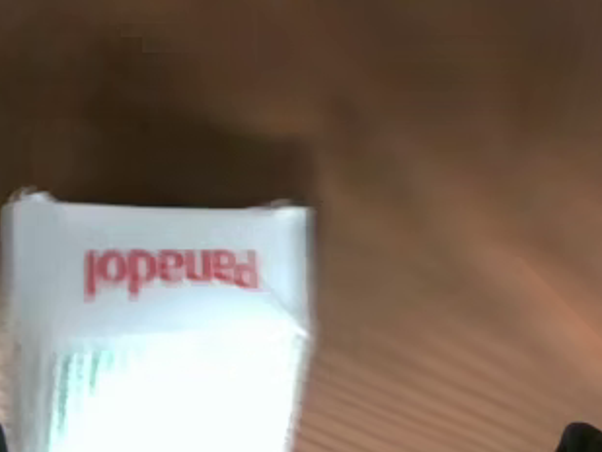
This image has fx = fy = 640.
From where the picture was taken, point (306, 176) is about 5.7 inches away.
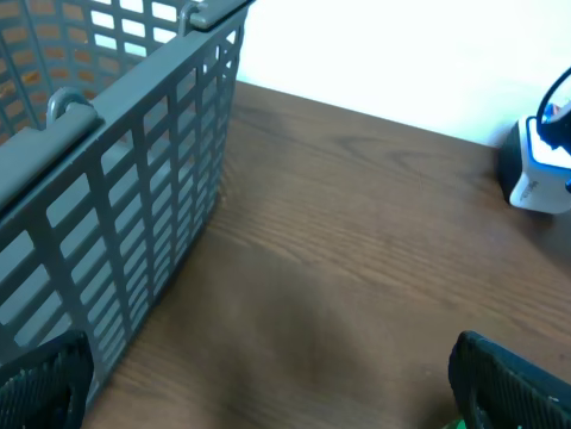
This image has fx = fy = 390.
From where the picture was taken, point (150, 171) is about 8.8 inches away.
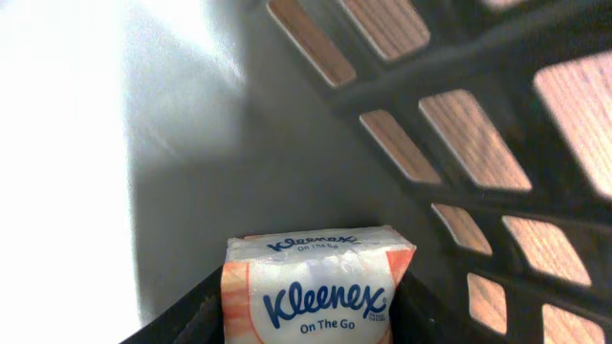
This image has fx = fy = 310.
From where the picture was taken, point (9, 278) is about 3.5 inches away.
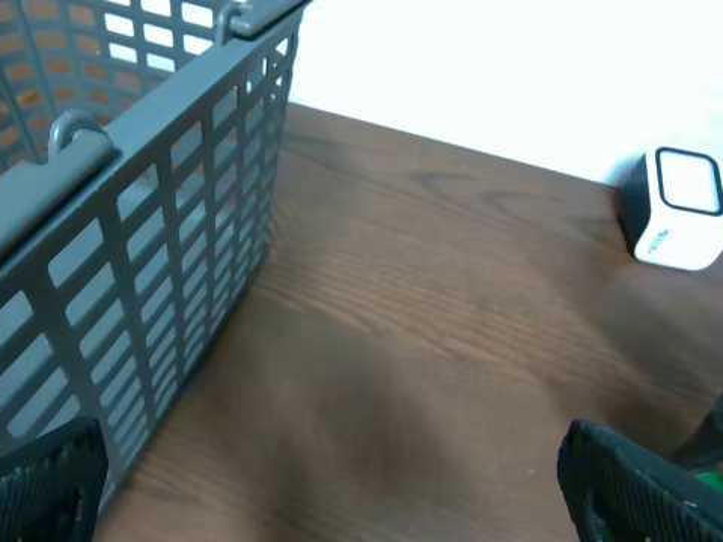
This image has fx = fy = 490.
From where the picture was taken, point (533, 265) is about 20.9 inches away.
